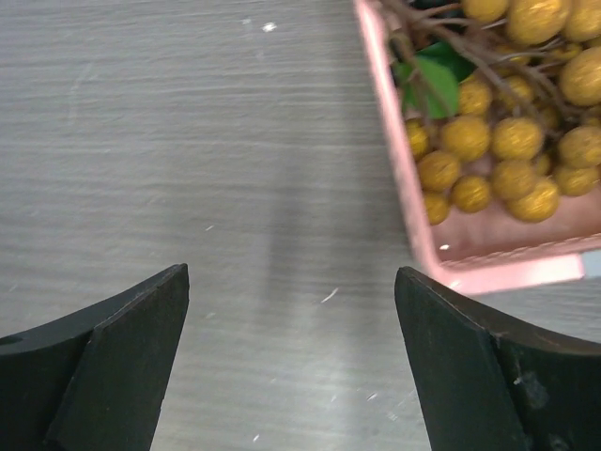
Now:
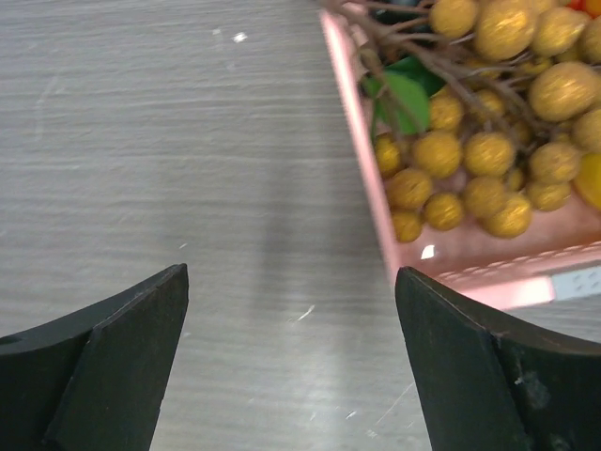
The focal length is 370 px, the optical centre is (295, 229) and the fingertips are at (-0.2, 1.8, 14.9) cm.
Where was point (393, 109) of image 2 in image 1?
[423, 93]
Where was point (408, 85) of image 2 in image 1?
[438, 70]
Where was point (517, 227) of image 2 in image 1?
[545, 211]
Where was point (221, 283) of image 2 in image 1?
[246, 265]
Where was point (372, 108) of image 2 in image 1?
[402, 91]
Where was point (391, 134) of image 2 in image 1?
[419, 119]
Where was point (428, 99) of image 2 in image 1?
[458, 84]
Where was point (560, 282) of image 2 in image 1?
[590, 259]
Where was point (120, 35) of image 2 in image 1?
[153, 24]
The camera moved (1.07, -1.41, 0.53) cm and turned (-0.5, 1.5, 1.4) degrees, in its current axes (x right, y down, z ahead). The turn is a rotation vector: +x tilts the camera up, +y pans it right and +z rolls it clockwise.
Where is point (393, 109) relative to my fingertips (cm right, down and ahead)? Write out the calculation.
Match in image 1: (423, 93)
Lens distortion: small, but there's too little parallax to triangulate reliably
Depth by eye ≈ 20.7 cm
Right of the camera = (x - centre x) · depth / focal length = (393 - 295) · 20.7 / 370 = 5.5 cm
Down from the camera = (y - centre y) · depth / focal length = (109 - 229) · 20.7 / 370 = -6.7 cm
From the fingertips = (right, down, depth) - fingertips = (5.5, -6.7, 20.7) - (-0.2, 1.8, 14.9) = (5.7, -8.5, 5.8) cm
If I closed now, would that point be between the fingertips? no
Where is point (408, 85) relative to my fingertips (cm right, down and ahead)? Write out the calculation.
Match in image 1: (438, 70)
Lens distortion: small
With the camera's turn undone = (438, 70) rotated by (0.5, -1.5, -1.4) degrees = (424, 64)
Parallax in y = 64 - 85 = -21 px
Pixels from centre = 64 - 229 = -165 px
Depth = (focal length · move down - pixels from centre · move ahead) / parallax = (370 · (-1.41) - (-165) · 0.53) / (-21) = (-521.7 - (-87.45)) / (-21) = -434.25 / (-21) = 20.7 cm
Right of the camera ≈ 6.4 cm
Down from the camera ≈ -8.2 cm
From the fingertips = (right, down, depth) - fingertips = (6.4, -8.2, 20.7) - (-0.2, 1.8, 14.9) = (6.6, -10.0, 5.8) cm
If I closed now, would that point be between the fingertips? no
